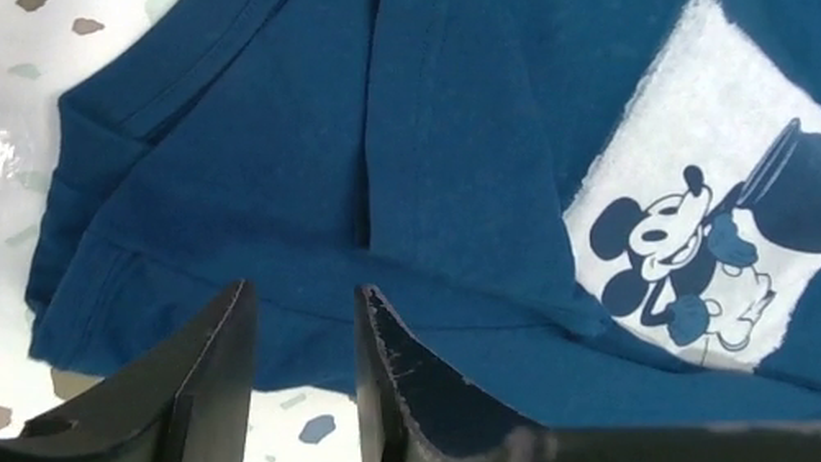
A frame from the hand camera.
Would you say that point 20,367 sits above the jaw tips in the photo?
No.
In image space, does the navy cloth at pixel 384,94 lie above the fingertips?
Yes.
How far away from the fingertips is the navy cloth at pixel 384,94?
That's about 101 millimetres.
